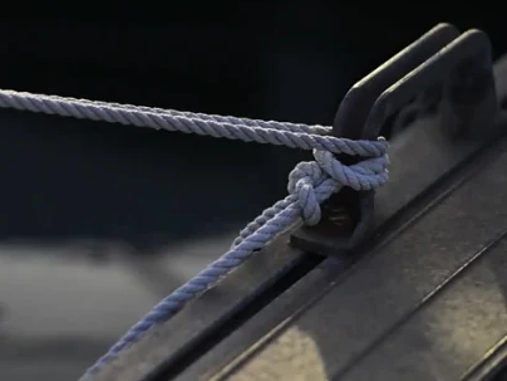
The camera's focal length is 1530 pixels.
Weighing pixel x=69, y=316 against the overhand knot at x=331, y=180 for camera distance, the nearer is the overhand knot at x=331, y=180.
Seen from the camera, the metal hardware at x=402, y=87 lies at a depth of 80.7 centimeters.
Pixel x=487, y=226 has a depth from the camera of 80.3 centimeters.
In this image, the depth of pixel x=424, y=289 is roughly 76.4 centimeters.
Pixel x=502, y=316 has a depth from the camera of 74.5 centimeters.
